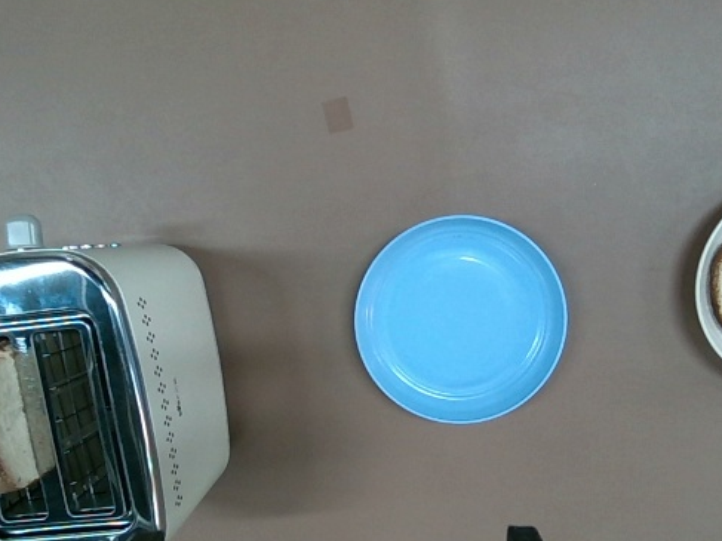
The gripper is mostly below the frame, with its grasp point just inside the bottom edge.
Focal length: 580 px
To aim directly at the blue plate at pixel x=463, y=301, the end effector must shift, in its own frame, up.
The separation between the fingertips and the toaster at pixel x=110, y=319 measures 29.7 cm.
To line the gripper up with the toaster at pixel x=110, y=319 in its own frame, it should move 17.4 cm left and 4.4 cm up.
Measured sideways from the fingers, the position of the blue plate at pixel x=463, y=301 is 9.3 cm right.
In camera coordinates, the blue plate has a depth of 55.3 cm.
